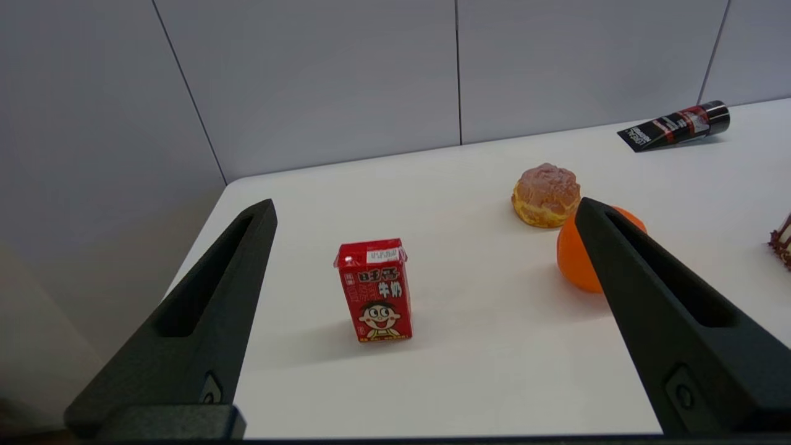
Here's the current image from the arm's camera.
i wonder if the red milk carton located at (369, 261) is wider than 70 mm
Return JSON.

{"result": false}

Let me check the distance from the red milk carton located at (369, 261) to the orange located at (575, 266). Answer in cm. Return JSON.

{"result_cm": 18.0}

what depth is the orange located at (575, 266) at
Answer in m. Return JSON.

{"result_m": 0.344}

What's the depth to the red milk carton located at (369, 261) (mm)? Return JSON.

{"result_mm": 305}

